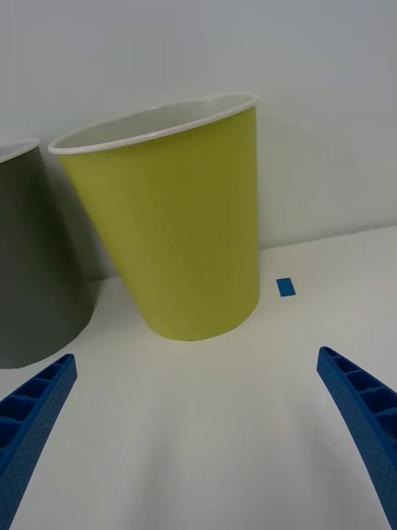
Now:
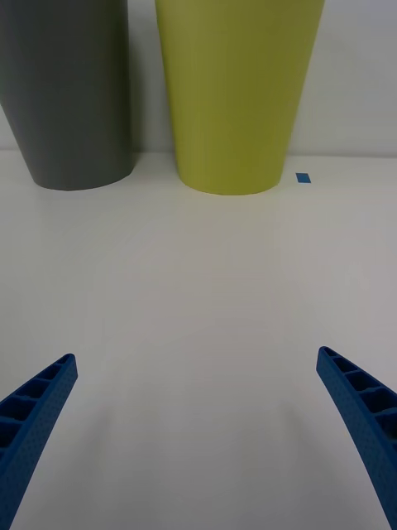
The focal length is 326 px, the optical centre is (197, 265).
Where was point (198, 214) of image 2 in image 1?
[167, 388]
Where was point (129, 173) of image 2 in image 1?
[89, 319]
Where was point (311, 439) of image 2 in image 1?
out of view
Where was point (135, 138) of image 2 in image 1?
[93, 267]
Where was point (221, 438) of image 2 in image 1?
out of view
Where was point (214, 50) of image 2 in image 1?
[135, 215]
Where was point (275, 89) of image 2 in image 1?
[221, 233]
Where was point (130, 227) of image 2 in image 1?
[84, 430]
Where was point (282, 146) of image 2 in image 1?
[250, 274]
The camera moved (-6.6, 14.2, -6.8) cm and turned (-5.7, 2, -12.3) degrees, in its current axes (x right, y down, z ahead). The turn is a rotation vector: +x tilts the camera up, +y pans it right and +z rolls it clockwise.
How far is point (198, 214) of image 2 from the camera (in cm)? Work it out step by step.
In image 1: (167, 388)
Lens distortion: small
Without the rotation = (167, 388) rotated by (5.7, -2, 12.3) degrees = (135, 343)
Shift in y = 343 - 214 = 129 px
Pixels from centre = 343 - 265 = 78 px
Depth = (focal length * move down - pixels from centre * move ahead) / shift = (326 * 14.2 - 78 * (-6.8)) / 129 = (4629.2 - (-530.4)) / 129 = 5159.6 / 129 = 40.0 cm
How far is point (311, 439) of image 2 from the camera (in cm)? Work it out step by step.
In image 1: out of view, so can't triangulate
Depth by eye ~ 18.6 cm
